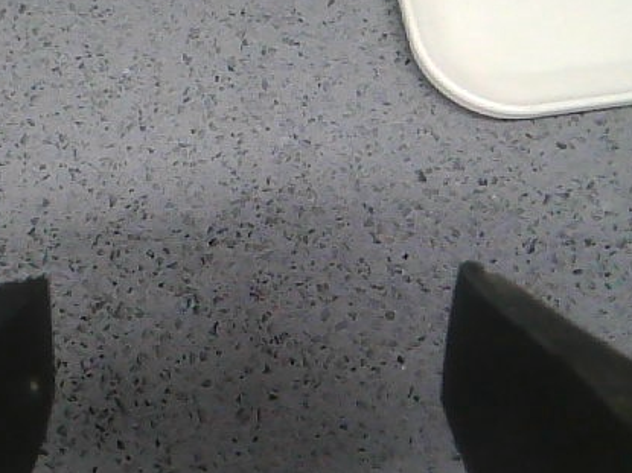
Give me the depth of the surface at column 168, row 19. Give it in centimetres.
around 25.5 centimetres
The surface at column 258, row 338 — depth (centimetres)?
around 23.2 centimetres
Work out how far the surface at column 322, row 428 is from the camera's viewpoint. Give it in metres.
around 0.229 metres
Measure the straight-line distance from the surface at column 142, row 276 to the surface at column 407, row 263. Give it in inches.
around 3.3 inches
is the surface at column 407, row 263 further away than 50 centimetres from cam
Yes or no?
no
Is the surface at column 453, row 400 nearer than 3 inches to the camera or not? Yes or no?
no
